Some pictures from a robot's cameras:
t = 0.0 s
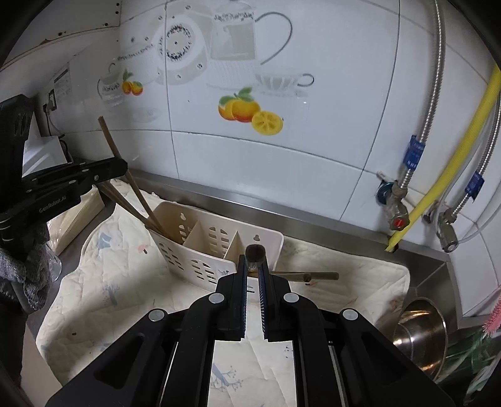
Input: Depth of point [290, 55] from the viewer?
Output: 7 in.
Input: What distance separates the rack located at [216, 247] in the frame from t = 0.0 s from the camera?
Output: 13 in.
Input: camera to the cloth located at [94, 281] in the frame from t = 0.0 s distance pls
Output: 12 in.
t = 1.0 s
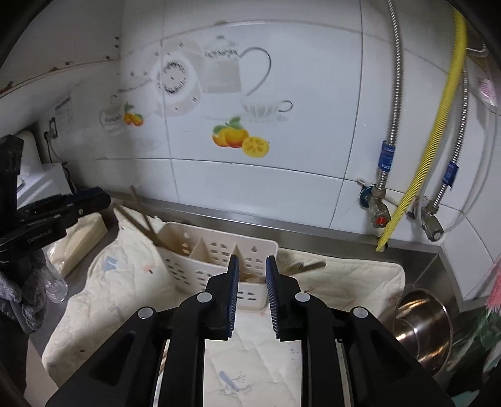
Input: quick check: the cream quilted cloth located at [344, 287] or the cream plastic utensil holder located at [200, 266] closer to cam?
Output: The cream plastic utensil holder.
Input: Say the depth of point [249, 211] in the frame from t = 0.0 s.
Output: 14 in.
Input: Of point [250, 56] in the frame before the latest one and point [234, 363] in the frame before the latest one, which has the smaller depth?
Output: Point [250, 56] in the frame before the latest one.
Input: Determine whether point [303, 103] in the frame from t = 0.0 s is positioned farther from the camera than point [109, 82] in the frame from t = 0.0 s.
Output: No.
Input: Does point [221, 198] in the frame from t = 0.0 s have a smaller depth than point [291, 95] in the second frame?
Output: No.
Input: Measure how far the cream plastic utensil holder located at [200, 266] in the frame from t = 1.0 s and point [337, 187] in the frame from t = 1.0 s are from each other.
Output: 10 in.
